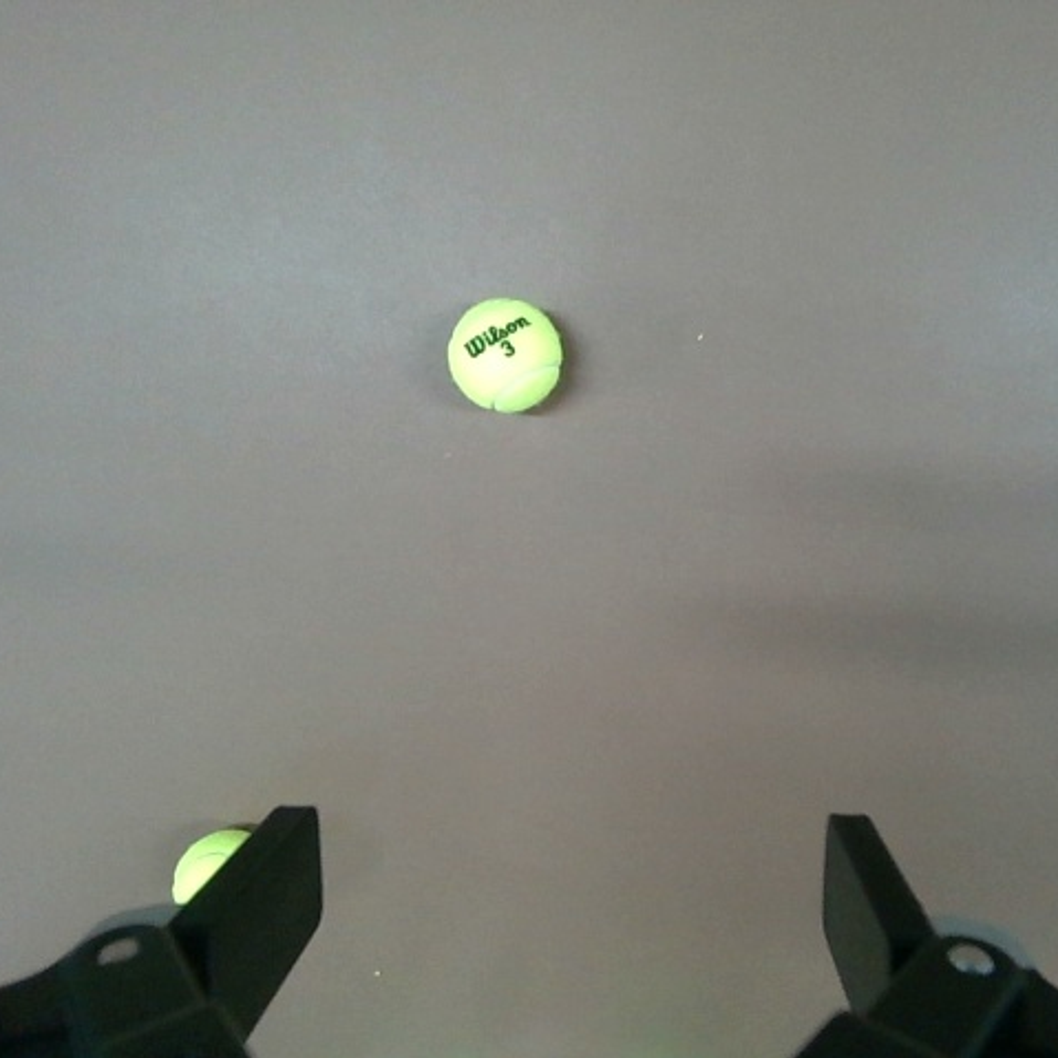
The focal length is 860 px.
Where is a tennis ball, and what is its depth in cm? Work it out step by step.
Pixel: (504, 343)
Endpoints: (449, 355), (562, 355)
Size in the image = 562 − 449 = 113 px
Real size ≈ 6.7 cm
Distance = focal length × real size / size in the image = 860 × 6.7 / 113 = 51.0 cm
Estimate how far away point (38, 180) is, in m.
0.55
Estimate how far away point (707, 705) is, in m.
0.60
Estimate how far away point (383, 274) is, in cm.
55.4
